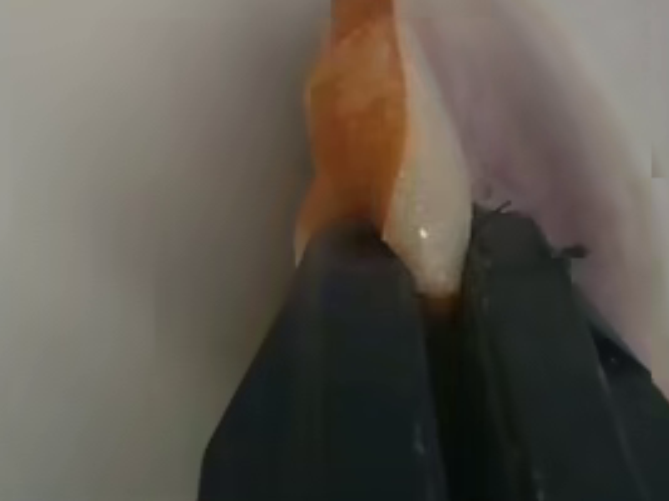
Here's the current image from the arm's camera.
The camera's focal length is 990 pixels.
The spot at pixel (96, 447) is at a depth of four inches.
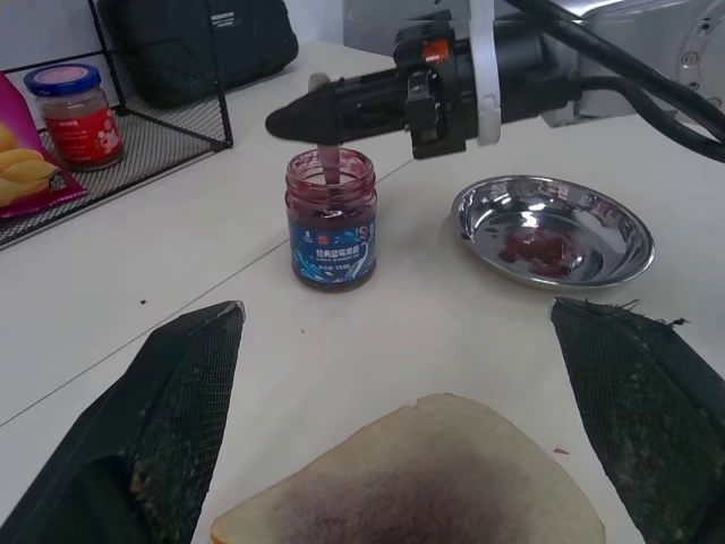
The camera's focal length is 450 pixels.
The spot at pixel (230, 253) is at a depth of thirteen inches.
